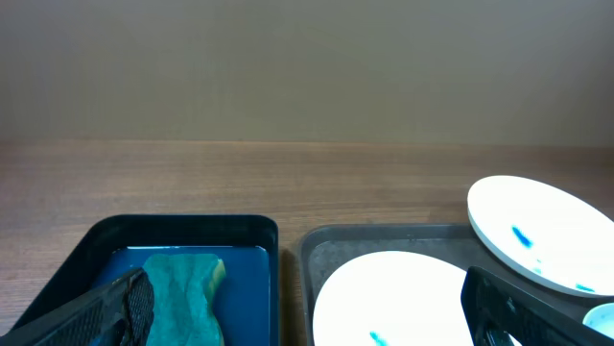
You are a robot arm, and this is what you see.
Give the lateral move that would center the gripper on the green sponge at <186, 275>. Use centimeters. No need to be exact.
11 centimetres left.
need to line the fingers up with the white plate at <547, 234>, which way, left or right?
Right.
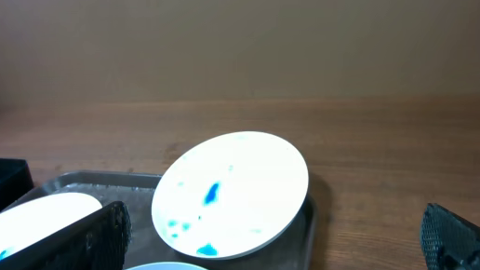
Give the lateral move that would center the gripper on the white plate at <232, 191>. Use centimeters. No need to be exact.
5 centimetres left.
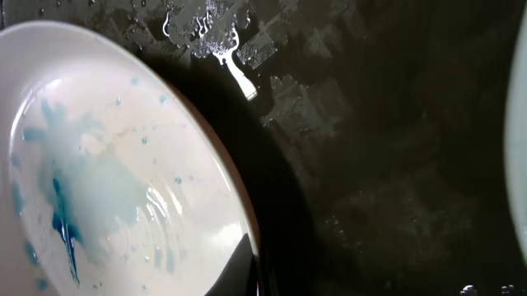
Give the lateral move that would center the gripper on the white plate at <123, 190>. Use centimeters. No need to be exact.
6 centimetres left.
